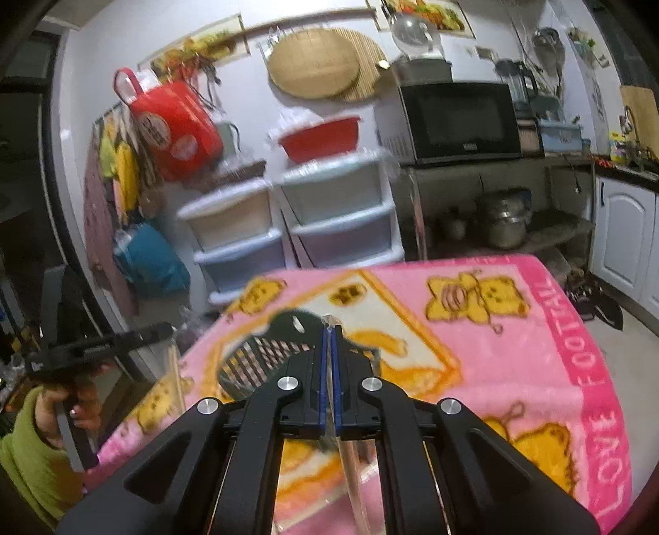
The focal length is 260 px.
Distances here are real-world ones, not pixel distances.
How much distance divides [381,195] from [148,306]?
4.232 feet

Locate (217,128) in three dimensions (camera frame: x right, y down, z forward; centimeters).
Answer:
(-45.5, -57.0, 85.4)

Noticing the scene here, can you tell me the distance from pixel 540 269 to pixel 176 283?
1355mm

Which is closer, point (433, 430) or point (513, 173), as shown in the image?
point (433, 430)

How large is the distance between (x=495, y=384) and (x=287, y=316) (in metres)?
0.28

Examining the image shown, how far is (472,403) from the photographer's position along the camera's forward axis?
9.57 inches

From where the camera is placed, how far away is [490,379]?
0.27 m

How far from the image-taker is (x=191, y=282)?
3.798 ft

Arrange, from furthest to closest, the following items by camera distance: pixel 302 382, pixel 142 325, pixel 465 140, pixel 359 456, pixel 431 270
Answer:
1. pixel 142 325
2. pixel 465 140
3. pixel 431 270
4. pixel 359 456
5. pixel 302 382

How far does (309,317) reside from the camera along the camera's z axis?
257mm

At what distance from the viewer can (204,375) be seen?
42.7 centimetres

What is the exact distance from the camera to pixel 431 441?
0.06 m

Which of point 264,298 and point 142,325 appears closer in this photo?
point 264,298

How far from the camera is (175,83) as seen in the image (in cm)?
67.4

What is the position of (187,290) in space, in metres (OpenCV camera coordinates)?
(-0.720, 0.114, 1.149)

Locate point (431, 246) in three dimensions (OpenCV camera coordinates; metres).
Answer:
(0.434, -0.089, 1.024)

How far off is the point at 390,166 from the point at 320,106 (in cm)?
46.8

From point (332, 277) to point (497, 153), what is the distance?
669 millimetres

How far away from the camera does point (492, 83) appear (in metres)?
0.53

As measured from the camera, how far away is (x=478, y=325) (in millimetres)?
372

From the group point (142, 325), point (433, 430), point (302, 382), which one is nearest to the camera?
point (433, 430)

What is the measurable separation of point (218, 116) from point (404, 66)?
0.74 metres

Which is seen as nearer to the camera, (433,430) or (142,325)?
(433,430)
